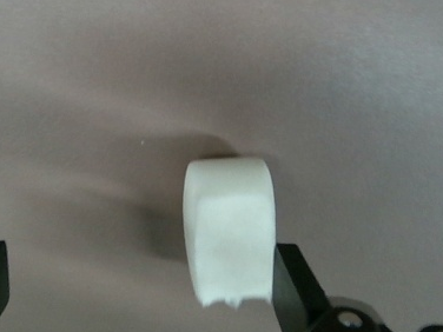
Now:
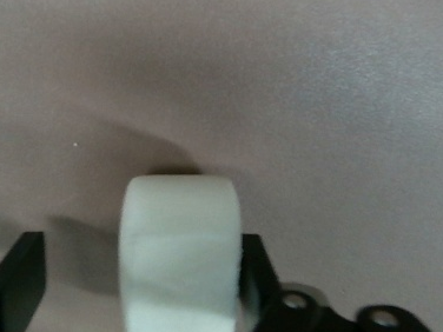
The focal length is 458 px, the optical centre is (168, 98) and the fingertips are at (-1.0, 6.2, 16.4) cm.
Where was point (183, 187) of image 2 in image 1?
[227, 168]
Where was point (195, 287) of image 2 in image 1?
[241, 242]
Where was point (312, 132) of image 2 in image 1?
[323, 121]
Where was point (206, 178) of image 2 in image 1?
[245, 160]
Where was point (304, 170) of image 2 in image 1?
[319, 151]
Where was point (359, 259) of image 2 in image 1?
[372, 223]
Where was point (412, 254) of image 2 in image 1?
[416, 217]
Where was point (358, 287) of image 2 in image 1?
[373, 246]
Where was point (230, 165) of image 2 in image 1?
[261, 150]
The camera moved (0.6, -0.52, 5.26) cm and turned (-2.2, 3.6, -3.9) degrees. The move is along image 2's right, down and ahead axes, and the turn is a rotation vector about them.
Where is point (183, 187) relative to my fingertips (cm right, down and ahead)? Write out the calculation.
Match in image 1: (227, 168)
Lens distortion: small
With the camera's turn undone = (227, 168) rotated by (2.2, -3.6, 3.9) degrees = (193, 153)
Shift in y = 153 - 187 = -34 px
Pixels from centre = 153 - 98 = 55 px
Depth = (focal length × move down - pixels from centre × move ahead) / shift = (458 × (-0.52) - 55 × 5.26) / (-34) = (-238.16 - 289.3) / (-34) = -527.46 / (-34) = 15.5 cm
Right of the camera = (x - centre x) × depth / focal length = (183 - 168) × 15.5 / 458 = 0.5 cm
Down from the camera = (y - centre y) × depth / focal length = (187 - 98) × 15.5 / 458 = 3.0 cm
From the fingertips = (right, down, depth) - fingertips = (0.5, 3.0, 15.5) - (-1.0, 6.2, 16.4) = (1.5, -3.2, -0.9) cm
If I closed now, would that point be between the fingertips? no
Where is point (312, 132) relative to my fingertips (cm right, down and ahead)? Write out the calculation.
Match in image 1: (323, 121)
Lens distortion: small
With the camera's turn undone = (323, 121) rotated by (2.2, -3.6, 3.9) degrees = (290, 112)
Shift in x = 290 - 312 = -22 px
Pixels from centre = 290 - 168 = 122 px
Depth = (focal length × move right - pixels from centre × move ahead) / shift = (458 × 0.6 - 122 × 5.26) / (-22) = (274.8 - 641.72) / (-22) = -366.92 / (-22) = 16.7 cm
Right of the camera = (x - centre x) × depth / focal length = (312 - 168) × 16.7 / 458 = 5.3 cm
Down from the camera = (y - centre y) × depth / focal length = (132 - 98) × 16.7 / 458 = 1.2 cm
From the fingertips = (right, down, depth) - fingertips = (5.3, 1.2, 16.7) - (-1.0, 6.2, 16.4) = (6.3, -5.0, 0.3) cm
If I closed now, would that point be between the fingertips? no
